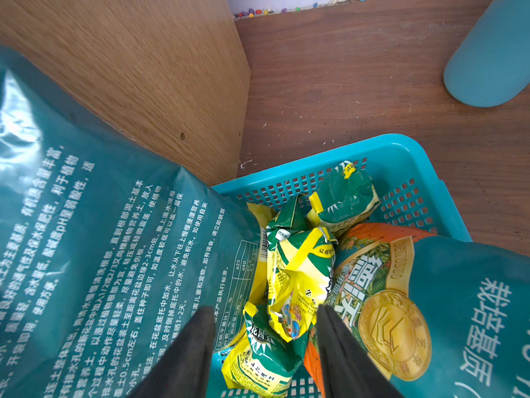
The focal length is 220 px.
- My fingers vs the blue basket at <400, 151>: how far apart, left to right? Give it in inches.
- Laterally, the blue basket at <400, 151> lies away from the gripper tips by 6.0in right.
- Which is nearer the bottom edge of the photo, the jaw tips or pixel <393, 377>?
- Pixel <393, 377> is closer to the bottom edge than the jaw tips.
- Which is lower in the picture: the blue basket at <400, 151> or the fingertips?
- In the picture, the fingertips appear lower than the blue basket at <400, 151>.
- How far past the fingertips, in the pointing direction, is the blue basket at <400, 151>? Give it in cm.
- The axial distance from the jaws to the blue basket at <400, 151> is 18.1cm.
